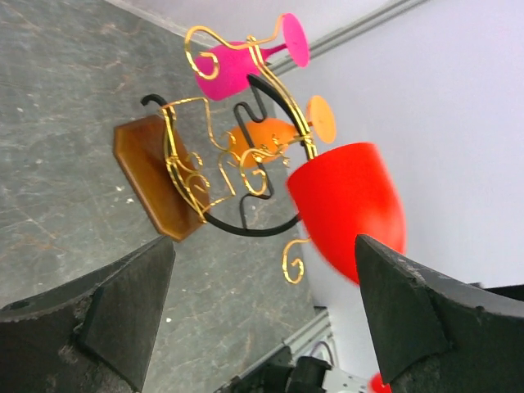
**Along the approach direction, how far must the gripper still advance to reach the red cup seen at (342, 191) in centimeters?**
7.5 cm

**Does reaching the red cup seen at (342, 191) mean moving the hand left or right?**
right

